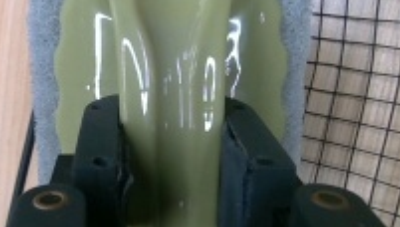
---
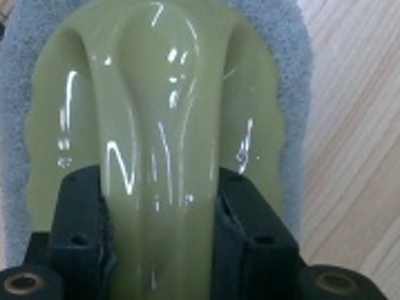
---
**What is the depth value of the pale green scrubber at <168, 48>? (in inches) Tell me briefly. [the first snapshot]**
Around 3.5 inches.

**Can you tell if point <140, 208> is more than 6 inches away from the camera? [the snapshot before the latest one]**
no

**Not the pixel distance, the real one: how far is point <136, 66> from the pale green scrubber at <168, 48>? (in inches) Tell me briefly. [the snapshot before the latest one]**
About 0.3 inches.

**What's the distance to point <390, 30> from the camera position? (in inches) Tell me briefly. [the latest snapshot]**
9.2 inches from the camera.

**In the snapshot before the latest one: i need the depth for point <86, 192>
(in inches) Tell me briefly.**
2.9 inches from the camera.

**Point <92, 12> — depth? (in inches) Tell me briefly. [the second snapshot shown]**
Around 3.8 inches.

